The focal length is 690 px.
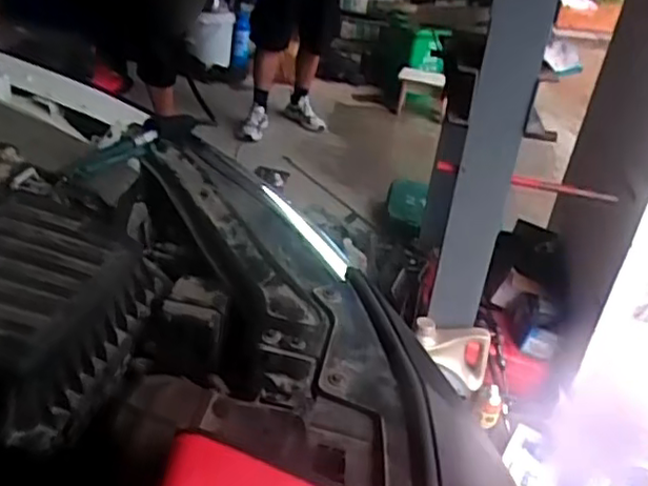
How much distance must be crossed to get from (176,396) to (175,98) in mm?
2306

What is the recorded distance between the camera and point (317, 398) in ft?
2.448

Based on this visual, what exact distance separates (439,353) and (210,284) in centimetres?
96.9

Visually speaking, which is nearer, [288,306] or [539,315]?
[288,306]

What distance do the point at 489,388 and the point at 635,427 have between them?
0.390 meters

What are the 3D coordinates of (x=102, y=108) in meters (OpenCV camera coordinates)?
(-0.368, -0.223, 1.142)

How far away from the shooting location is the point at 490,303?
194.7 centimetres

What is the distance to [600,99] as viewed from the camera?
2391 millimetres

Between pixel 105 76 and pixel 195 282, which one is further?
pixel 105 76

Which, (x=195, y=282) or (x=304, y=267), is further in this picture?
(x=304, y=267)

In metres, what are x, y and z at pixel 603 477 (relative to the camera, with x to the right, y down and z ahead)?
(0.666, 0.558, 1.639)

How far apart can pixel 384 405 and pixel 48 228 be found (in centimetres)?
41.3

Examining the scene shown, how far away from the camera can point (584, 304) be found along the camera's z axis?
75.00 inches

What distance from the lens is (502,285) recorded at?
6.536ft

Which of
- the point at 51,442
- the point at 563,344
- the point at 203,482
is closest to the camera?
the point at 203,482

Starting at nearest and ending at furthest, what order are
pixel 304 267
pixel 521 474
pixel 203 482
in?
pixel 203 482
pixel 304 267
pixel 521 474

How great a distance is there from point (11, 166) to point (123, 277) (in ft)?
0.808

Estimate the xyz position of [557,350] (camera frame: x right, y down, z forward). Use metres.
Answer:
(0.637, 0.295, 1.879)

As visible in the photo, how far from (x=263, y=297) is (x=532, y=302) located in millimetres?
1234

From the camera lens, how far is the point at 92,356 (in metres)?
0.702

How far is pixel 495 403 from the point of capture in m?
1.706

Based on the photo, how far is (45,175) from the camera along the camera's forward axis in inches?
35.12

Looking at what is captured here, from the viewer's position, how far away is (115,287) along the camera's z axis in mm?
745
